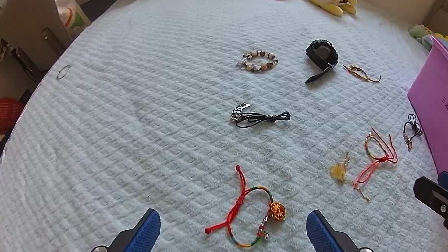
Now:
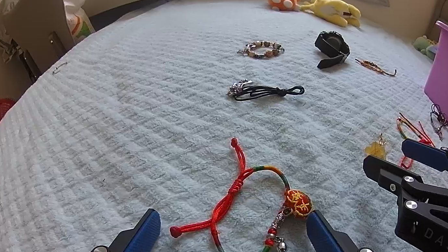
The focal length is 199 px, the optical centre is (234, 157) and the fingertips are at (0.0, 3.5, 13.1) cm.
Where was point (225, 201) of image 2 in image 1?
[234, 209]
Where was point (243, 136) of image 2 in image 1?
[243, 160]
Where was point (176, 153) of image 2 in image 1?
[198, 175]
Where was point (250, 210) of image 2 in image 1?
[249, 214]
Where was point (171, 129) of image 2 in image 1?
[192, 154]
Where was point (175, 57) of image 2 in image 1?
[180, 71]
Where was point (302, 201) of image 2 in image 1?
[279, 210]
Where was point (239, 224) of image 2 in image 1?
[242, 223]
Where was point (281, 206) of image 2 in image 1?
[267, 211]
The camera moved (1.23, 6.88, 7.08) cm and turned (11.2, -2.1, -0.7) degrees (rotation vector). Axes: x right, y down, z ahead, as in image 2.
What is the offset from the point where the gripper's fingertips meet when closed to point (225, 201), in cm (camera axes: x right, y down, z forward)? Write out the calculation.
Same point in image 1: (234, 209)
Lens distortion: small
Without the rotation = (234, 209) rotated by (-11.2, 2.1, 0.7) degrees = (241, 253)
Shift in y = 253 - 201 = 52 px
Pixels from centre = 253 - 157 = 96 px
Depth = (focal length × move down - pixels from centre × move ahead) / shift = (199 × 6.88 - 96 × 7.08) / 52 = (1369.12 - 679.68) / 52 = 689.44 / 52 = 13.3 cm
Right of the camera = (x - centre x) × depth / focal length = (225 - 234) × 13.3 / 199 = -0.6 cm
Down from the camera = (y - centre y) × depth / focal length = (201 - 157) × 13.3 / 199 = 2.9 cm
From the fingertips = (right, down, depth) - fingertips = (-0.6, 2.9, 13.3) - (0.0, 3.5, 13.1) = (-0.6, -0.6, 0.2) cm
Between the fingers? yes
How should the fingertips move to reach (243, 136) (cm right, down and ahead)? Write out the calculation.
Same point in image 1: (243, 160)
Lens distortion: small
Without the rotation = (243, 160) rotated by (-11.2, 2.1, 0.7) degrees = (250, 200)
Shift in y = 200 - 136 = 64 px
Pixels from centre = 200 - 157 = 43 px
Depth = (focal length × move down - pixels from centre × move ahead) / shift = (199 × 6.88 - 43 × 7.08) / 64 = (1369.12 - 304.44) / 64 = 1064.68 / 64 = 16.6 cm
Right of the camera = (x - centre x) × depth / focal length = (243 - 234) × 16.6 / 199 = 0.8 cm
Down from the camera = (y - centre y) × depth / focal length = (136 - 157) × 16.6 / 199 = -1.8 cm
From the fingertips = (right, down, depth) - fingertips = (0.8, -1.8, 16.6) - (0.0, 3.5, 13.1) = (0.8, -5.3, 3.5) cm
Between the fingers? no
